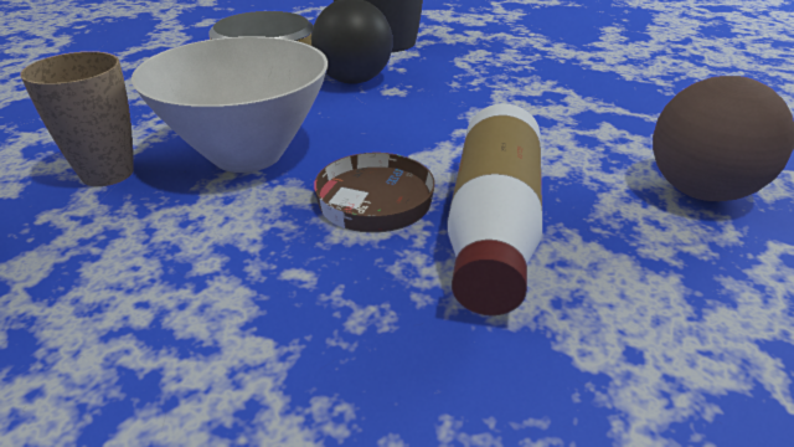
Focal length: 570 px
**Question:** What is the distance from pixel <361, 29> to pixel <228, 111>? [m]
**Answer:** 0.162m.

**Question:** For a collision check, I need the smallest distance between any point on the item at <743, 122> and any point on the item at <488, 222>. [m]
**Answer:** 0.061m.

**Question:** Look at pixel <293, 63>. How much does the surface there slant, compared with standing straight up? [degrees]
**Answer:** 26°.

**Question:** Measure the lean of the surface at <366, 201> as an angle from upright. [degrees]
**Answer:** 90°.

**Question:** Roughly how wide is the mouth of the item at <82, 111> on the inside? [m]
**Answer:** 0.045m.

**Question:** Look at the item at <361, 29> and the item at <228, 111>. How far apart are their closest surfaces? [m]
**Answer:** 0.055m.

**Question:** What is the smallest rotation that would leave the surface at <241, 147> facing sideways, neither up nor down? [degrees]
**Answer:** 32°.

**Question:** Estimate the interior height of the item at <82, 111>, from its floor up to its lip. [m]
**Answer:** 0.058m.

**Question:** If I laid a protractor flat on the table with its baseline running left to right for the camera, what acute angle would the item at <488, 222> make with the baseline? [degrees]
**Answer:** 79°.

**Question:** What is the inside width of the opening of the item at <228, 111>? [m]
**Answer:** 0.105m.

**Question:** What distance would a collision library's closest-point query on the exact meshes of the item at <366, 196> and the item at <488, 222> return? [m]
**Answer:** 0.013m.

